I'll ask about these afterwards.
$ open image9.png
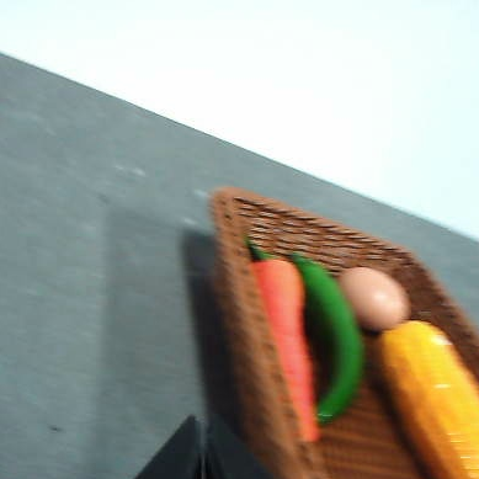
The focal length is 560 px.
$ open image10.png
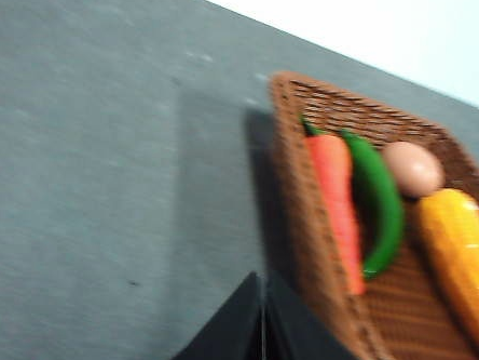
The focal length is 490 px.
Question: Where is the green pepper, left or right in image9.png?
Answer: Right

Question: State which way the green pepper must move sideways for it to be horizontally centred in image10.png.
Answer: Left

